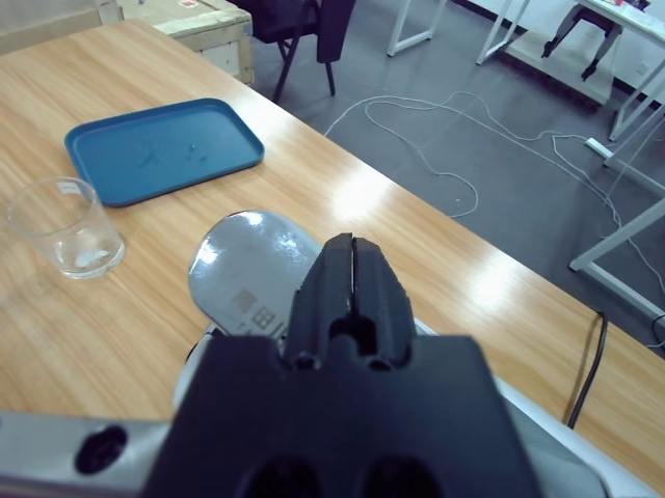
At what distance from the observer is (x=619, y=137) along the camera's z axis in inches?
94.45

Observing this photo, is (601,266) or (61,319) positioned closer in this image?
(61,319)

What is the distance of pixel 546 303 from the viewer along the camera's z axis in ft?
1.41

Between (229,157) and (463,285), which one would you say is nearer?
(463,285)

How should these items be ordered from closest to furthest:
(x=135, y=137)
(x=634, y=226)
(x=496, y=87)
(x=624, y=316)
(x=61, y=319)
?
(x=61, y=319) < (x=135, y=137) < (x=634, y=226) < (x=624, y=316) < (x=496, y=87)

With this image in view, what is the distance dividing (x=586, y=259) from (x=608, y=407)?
140.4 centimetres

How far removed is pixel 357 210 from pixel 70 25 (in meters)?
0.84

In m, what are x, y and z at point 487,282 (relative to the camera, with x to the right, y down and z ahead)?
(0.204, 0.026, 0.429)

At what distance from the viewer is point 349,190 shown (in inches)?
18.65

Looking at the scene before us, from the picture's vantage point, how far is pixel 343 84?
203.7 cm

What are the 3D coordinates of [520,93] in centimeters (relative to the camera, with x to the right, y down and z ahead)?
(145.2, -138.5, 248.6)

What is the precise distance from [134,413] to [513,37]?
13.097 feet

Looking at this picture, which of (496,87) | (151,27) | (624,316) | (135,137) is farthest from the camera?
(496,87)

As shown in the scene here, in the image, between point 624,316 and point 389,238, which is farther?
point 624,316

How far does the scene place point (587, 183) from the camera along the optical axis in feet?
6.48

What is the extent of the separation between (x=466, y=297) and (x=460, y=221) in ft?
4.12

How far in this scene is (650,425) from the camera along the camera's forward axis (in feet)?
1.18

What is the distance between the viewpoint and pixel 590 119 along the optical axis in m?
2.51

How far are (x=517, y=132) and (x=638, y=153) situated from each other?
1.03m

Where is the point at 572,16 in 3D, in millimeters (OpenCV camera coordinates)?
(1839, -1980, 2361)

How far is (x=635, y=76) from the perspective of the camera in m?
2.81

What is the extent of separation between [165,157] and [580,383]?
0.62 meters

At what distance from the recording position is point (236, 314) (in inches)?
4.52
